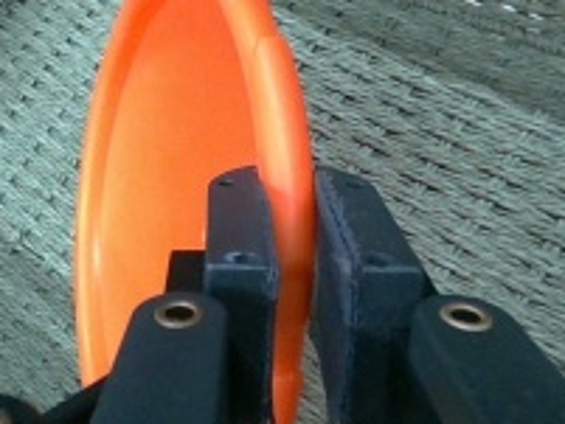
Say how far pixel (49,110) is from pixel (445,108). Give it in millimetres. 197 millimetres
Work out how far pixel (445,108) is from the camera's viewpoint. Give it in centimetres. 26 centimetres
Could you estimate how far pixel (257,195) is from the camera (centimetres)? 9 centimetres
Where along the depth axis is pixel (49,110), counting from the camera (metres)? 0.31 metres
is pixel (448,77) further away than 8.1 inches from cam yes
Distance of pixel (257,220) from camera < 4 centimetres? no
